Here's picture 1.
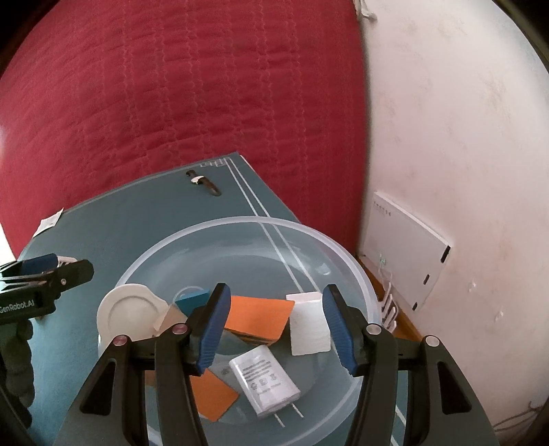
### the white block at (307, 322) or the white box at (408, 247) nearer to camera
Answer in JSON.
{"result": "white block"}

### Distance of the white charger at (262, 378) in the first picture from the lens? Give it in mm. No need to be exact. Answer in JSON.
{"result_mm": 105}

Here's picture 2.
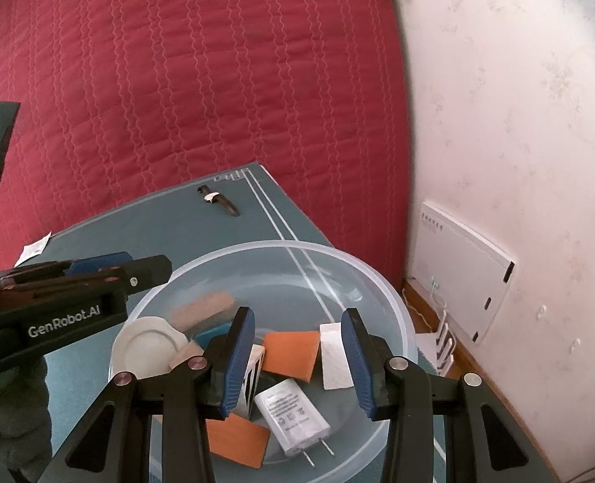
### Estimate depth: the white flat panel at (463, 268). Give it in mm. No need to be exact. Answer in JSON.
{"result_mm": 664}

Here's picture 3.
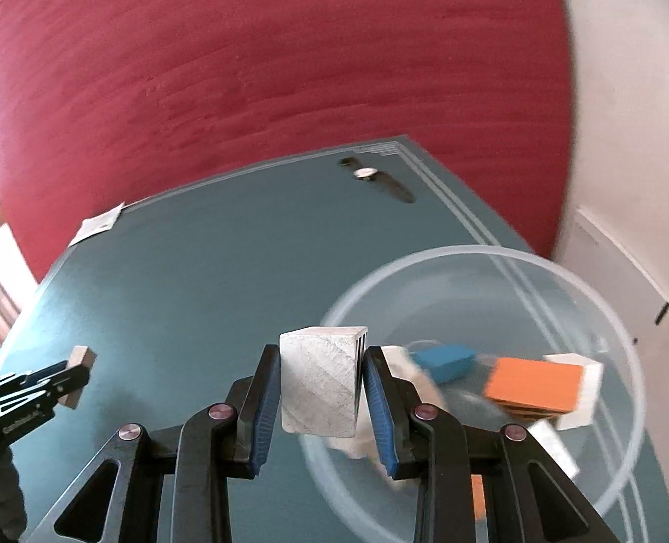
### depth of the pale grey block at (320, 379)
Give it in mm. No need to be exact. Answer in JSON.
{"result_mm": 108}

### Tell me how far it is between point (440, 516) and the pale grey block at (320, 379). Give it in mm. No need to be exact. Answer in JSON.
{"result_mm": 71}

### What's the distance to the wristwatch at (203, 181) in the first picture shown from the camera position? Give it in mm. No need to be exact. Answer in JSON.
{"result_mm": 383}

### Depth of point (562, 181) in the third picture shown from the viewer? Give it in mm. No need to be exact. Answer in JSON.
{"result_mm": 648}

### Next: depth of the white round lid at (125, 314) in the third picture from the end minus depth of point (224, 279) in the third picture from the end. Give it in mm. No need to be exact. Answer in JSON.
{"result_mm": -83}

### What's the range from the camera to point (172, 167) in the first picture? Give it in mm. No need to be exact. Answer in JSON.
{"result_mm": 548}

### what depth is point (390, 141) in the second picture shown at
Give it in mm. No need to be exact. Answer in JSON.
{"result_mm": 713}

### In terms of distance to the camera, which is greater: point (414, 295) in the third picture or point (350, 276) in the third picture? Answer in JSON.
{"result": "point (350, 276) in the third picture"}

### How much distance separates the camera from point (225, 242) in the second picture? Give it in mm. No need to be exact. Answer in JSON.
{"result_mm": 329}

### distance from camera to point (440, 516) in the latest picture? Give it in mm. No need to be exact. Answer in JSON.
{"result_mm": 41}

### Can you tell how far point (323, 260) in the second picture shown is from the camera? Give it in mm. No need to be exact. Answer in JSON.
{"result_mm": 232}

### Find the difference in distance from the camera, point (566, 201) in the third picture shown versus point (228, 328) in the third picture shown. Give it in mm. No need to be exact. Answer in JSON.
{"result_mm": 438}

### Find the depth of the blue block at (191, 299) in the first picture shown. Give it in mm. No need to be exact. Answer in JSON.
{"result_mm": 153}

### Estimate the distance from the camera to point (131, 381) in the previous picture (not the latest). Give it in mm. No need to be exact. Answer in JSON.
{"result_mm": 60}

